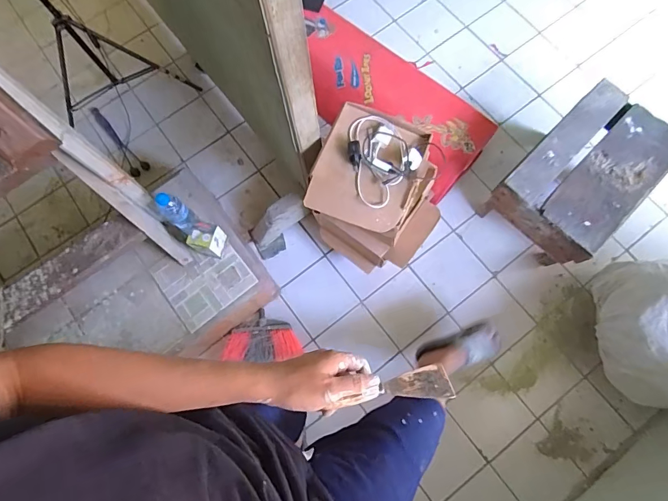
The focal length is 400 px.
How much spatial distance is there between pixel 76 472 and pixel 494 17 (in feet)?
6.914

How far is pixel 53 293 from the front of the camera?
3.551ft

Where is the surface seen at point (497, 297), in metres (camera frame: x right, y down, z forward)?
(0.590, 0.170, 1.433)

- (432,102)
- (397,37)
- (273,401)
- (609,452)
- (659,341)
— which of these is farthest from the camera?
(397,37)

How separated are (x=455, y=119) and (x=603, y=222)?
0.620 m

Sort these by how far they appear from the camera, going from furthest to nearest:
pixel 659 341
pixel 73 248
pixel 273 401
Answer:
pixel 73 248
pixel 659 341
pixel 273 401

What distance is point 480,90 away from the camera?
5.438 feet

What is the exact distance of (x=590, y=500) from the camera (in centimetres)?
121.1

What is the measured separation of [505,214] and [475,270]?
0.823 feet

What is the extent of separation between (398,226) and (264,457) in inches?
29.50

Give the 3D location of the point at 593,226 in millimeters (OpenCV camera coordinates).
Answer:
(744, -69, 1141)

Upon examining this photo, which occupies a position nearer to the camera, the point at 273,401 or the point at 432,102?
the point at 273,401

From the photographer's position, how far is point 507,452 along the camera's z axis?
1.278 meters

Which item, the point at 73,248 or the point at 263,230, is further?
the point at 263,230

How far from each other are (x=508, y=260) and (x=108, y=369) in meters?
1.360

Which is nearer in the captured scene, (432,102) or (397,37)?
(432,102)

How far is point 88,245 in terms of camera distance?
1122mm

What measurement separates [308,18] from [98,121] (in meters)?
0.980

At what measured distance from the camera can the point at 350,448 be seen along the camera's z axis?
62.7 cm

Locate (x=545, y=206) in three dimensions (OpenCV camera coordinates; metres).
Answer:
(0.629, -0.132, 1.181)

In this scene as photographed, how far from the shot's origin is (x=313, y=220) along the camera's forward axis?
1491 mm

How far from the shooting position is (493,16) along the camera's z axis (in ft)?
5.800

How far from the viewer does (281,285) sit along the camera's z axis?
57.90 inches
